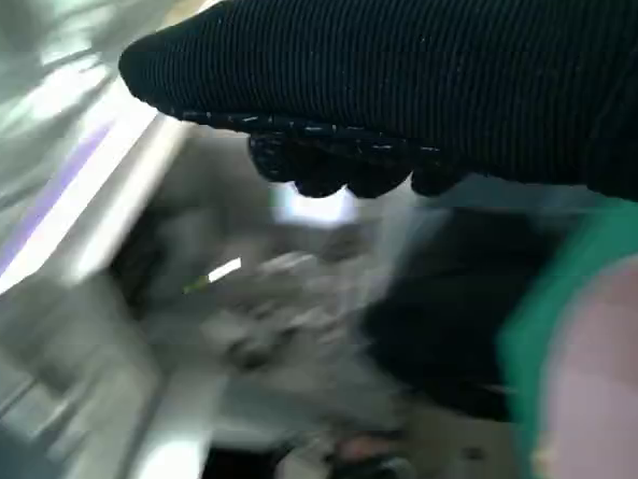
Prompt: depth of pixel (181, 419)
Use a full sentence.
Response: The scene depth at pixel (181, 419) is 4.23 meters.

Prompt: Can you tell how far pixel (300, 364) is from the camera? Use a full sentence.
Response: The range from the camera to pixel (300, 364) is 4.47 meters.

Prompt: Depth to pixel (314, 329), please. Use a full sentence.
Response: Relative to the camera, pixel (314, 329) sits at a depth of 4.54 meters.

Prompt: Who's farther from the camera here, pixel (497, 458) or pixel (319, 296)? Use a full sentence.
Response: Of pixel (497, 458) and pixel (319, 296), the one farther from the camera is pixel (319, 296).

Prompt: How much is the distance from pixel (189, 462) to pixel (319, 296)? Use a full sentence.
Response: The estimated distance from pixel (319, 296) to pixel (189, 462) is 1.98 meters.

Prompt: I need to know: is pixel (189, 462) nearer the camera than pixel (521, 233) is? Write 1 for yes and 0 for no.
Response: 0

